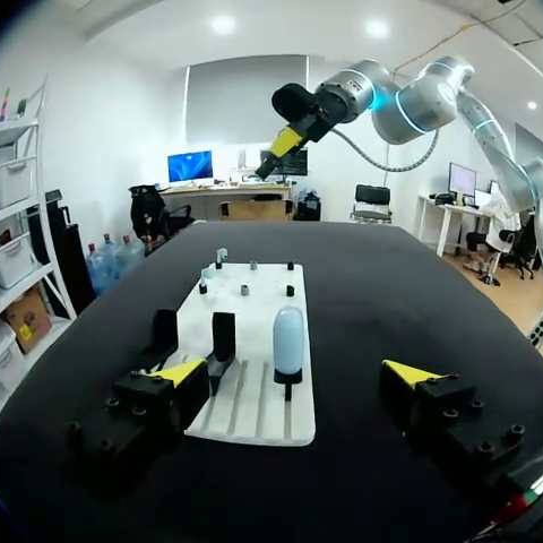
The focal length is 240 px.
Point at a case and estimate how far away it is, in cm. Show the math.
Pixel: (289, 339)
Endpoints: (273, 345), (303, 345)
Apparent span = 303 - 273 = 30 px
Real span: about 2.2 cm
Depth = focal length * real span / apparent span = 240 * 2.2 / 30 = 17.6 cm
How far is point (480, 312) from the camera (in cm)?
28.3
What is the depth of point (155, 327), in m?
0.197
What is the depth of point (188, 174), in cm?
251.9
